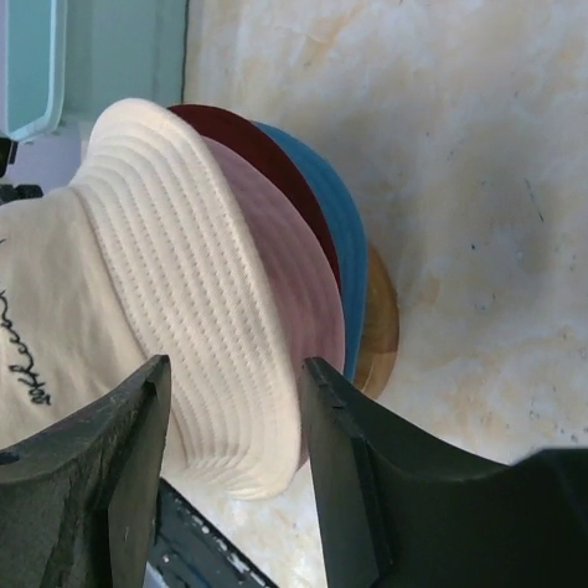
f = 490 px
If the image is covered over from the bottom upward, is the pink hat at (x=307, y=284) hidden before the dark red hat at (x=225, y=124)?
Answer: yes
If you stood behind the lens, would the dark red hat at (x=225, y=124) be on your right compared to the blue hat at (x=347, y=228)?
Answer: no
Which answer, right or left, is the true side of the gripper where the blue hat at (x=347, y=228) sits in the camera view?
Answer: right
